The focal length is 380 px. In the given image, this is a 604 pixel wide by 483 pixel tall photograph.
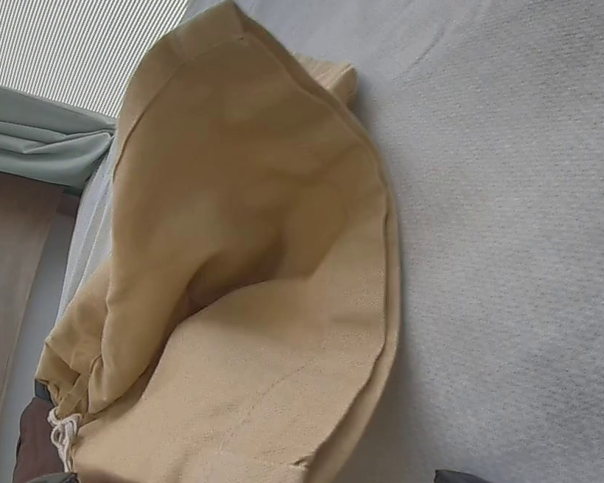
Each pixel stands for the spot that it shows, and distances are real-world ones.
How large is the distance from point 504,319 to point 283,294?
79 mm

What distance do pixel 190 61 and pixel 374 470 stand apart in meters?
0.144

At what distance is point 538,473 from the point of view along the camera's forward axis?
7.2cm

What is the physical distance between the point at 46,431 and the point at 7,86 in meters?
1.092

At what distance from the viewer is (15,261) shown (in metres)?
0.995

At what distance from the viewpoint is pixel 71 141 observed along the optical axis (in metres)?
1.096

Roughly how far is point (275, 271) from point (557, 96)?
0.125 metres

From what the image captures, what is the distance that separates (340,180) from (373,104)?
40 millimetres

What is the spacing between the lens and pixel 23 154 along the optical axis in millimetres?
1046

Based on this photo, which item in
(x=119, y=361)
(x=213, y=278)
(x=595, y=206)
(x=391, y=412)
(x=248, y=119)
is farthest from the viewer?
(x=119, y=361)

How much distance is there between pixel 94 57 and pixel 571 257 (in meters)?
1.336

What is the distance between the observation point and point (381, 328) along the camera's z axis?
11.7 cm

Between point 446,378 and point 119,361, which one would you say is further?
point 119,361

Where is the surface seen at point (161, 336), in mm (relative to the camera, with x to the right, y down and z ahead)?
(-74, 50, 190)

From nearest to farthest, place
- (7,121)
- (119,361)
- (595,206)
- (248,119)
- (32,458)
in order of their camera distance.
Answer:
(595,206)
(248,119)
(119,361)
(32,458)
(7,121)

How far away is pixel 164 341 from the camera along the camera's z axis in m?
0.194

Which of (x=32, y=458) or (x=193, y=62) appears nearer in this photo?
(x=193, y=62)

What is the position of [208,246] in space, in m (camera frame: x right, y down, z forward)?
(-0.040, 0.002, 0.162)

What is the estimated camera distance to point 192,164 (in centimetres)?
14.2

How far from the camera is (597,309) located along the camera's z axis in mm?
77

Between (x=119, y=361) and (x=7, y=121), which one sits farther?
(x=7, y=121)

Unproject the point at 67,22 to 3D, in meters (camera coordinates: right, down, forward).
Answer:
(-0.681, -0.683, 0.949)

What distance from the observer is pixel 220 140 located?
5.57 inches
